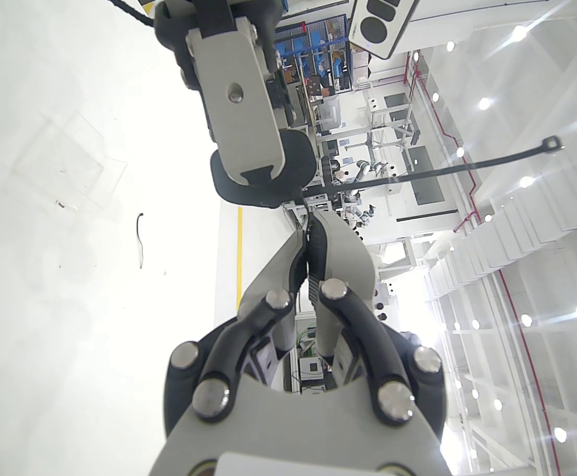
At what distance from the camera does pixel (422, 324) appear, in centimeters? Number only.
634.7

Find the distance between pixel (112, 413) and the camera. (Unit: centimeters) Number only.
34.3

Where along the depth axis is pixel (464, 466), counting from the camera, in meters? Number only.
5.464

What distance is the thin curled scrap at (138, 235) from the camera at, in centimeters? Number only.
43.5

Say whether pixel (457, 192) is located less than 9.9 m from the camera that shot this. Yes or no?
yes

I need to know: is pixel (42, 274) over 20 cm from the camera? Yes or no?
yes

